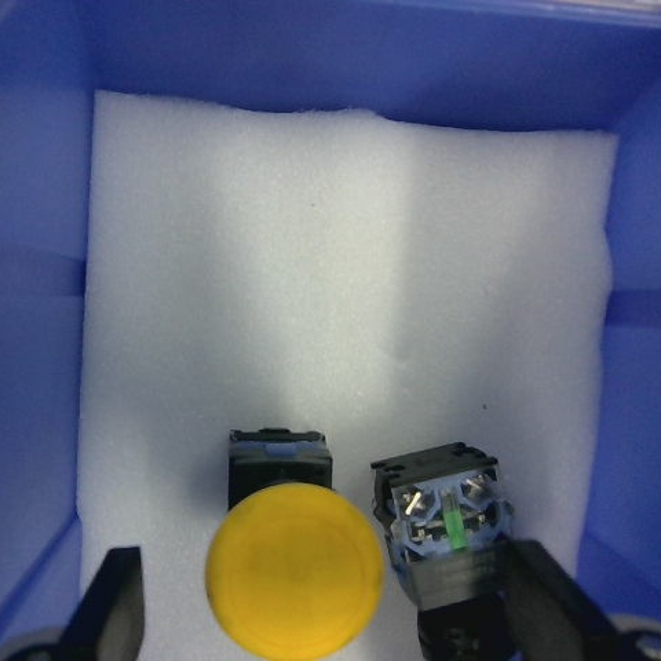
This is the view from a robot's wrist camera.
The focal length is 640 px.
1. Using the camera on the wrist, should the hand be nudged up or down to point right at the yellow button?
To line up on the yellow button, the camera view shows the gripper should go up.
2. Find the left/right offset of the yellow button relative to the tips of the gripper.
For the fingers to line up with the yellow button, the hand should shift 0.007 metres left.
